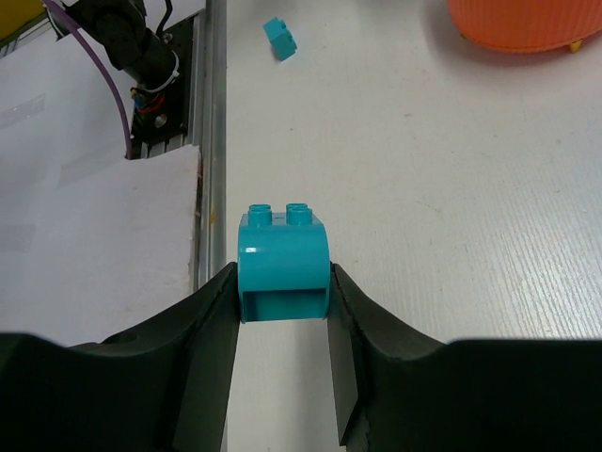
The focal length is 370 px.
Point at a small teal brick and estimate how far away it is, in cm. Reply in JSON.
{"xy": [279, 36], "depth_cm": 41.0}
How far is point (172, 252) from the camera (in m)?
0.41
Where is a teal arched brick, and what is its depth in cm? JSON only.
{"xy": [283, 249], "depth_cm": 12.8}
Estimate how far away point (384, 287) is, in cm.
29.9
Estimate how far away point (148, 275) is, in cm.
41.2
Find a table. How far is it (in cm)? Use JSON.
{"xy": [470, 188], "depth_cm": 29.5}
